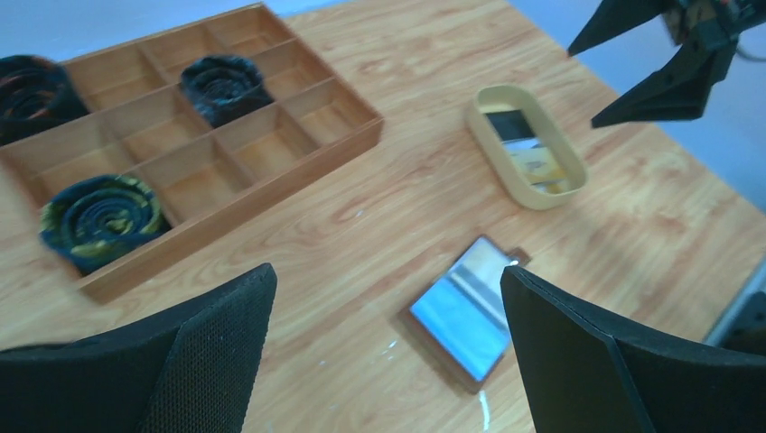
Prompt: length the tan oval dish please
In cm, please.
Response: 19.9

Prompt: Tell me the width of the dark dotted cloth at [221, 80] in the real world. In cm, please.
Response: 8.3

